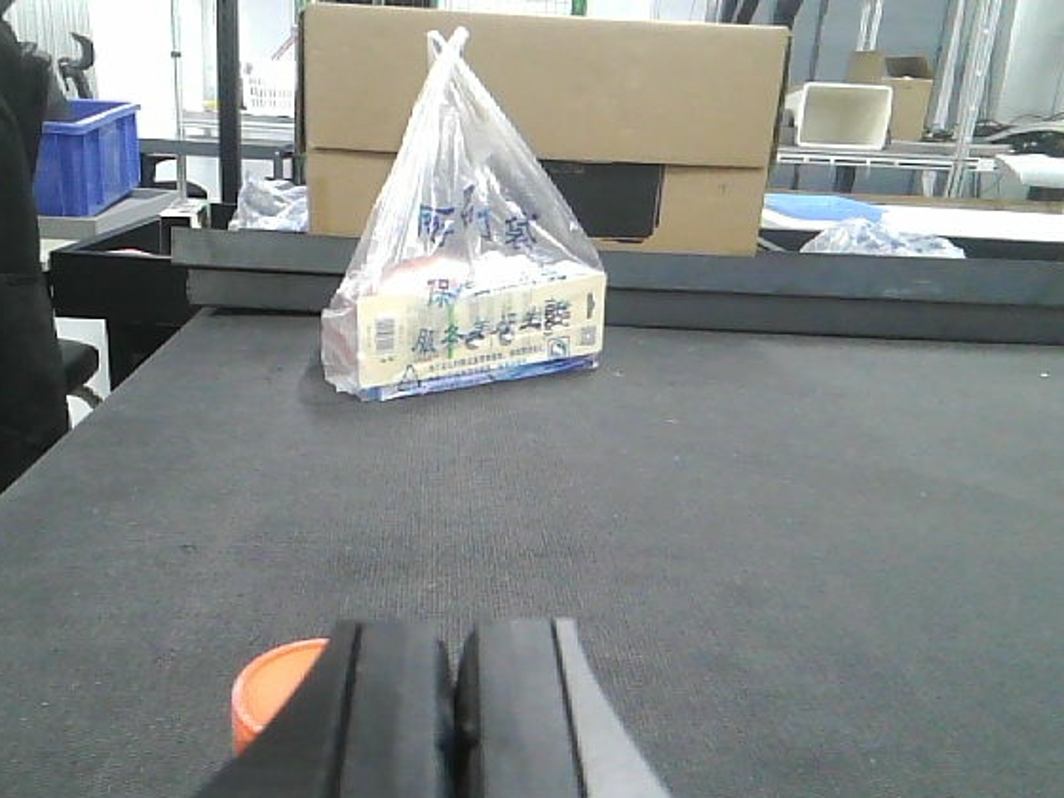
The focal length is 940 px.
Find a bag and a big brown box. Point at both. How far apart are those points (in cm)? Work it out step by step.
Bag: pixel (472, 287), depth: about 70.8 cm
Big brown box: pixel (612, 114), depth: about 88.2 cm
Difference across the image: about 23.0 cm
Depth difference = 88.2 - 70.8 = 17.4 cm
Distance = sqrt(difference across the image^2 + depth difference^2) = sqrt(23.0^2 + 17.4^2) = 28.8 cm
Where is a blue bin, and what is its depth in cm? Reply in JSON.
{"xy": [82, 154], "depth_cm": 136.9}
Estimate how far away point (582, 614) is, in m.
0.427
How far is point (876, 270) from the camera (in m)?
0.911
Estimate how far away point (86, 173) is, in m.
1.388
